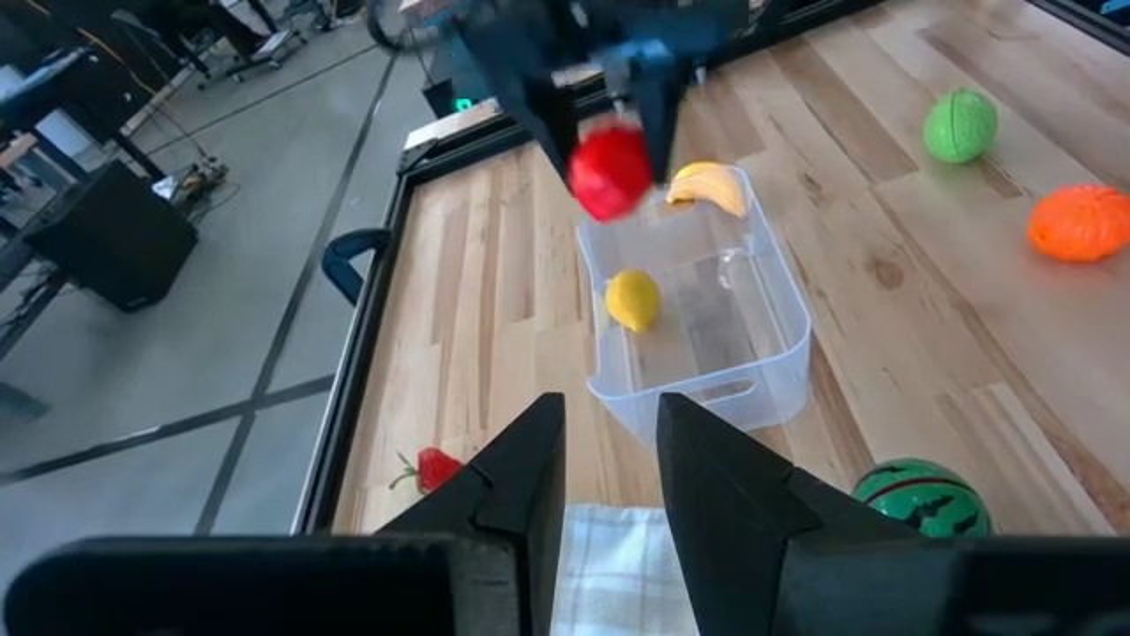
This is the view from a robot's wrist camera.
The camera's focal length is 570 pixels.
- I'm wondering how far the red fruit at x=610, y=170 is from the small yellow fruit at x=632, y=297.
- 6.0 inches
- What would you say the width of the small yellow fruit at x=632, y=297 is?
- 2.0 inches
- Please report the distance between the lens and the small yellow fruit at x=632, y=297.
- 18.6 inches
